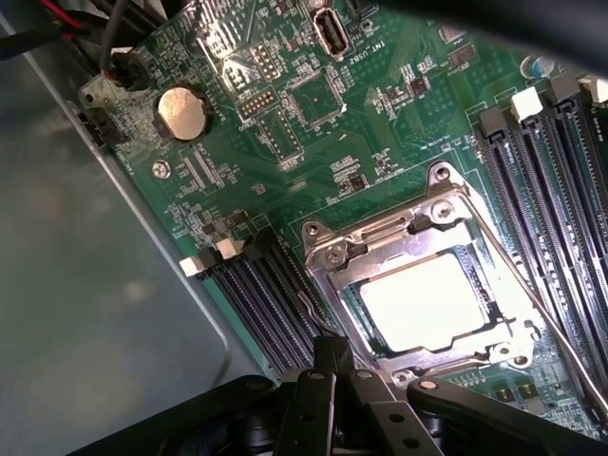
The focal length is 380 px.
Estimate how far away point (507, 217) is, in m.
0.14
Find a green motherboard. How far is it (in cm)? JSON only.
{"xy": [313, 142], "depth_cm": 14.6}
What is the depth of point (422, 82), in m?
0.13
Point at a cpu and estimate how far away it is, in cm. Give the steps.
Pixel: (426, 302)
Edge pixels: (378, 329), (469, 283)
Apparent size = sqrt((469 - 378)**2 + (329 - 283)**2) = 102 px
True size ~ 4.3 cm
Depth = focal length * true size / apparent size = 380 * 4.3 / 102 = 16.0 cm
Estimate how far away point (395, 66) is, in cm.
13.0
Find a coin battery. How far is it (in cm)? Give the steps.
Pixel: (180, 114)
Edge pixels: (169, 90), (199, 136)
Apparent size = sqrt((199 - 169)**2 + (136 - 90)**2) = 55 px
True size ~ 2.0 cm
Depth = focal length * true size / apparent size = 380 * 2.0 / 55 = 13.8 cm
